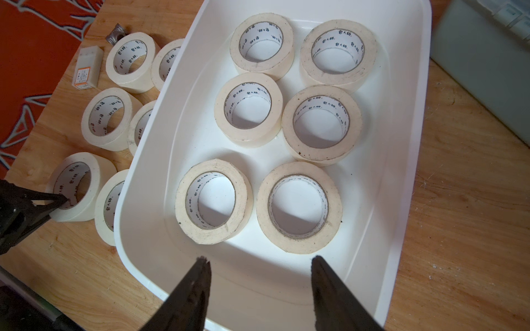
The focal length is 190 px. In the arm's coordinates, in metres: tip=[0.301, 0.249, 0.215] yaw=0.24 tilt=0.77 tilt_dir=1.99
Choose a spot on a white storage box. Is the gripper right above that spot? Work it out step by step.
White storage box: pixel (407, 143)
Where the gripper would land: (281, 240)
Gap right in the picture: about 0.141 m
Gap up in the picture: about 0.097 m
Picture right, in the arm's axes = (cos(yaw), sin(yaw)) = (cos(0.24), sin(0.24)) = (0.971, 0.238)
Picture up, in the arm's axes = (-sin(yaw), cos(yaw)) = (-0.238, 0.971)
Move = gap right * picture right + gap up * picture up = 0.141 * (0.971, 0.238) + 0.097 * (-0.238, 0.971) = (0.114, 0.128) m
Target = tip + move = (0.301, 0.249) + (0.114, 0.128) = (0.415, 0.377) m
Length of the move = sqrt(0.114^2 + 0.128^2) = 0.171 m
Lined up (within 0.02 m)? 0.171 >= 0.02, so no
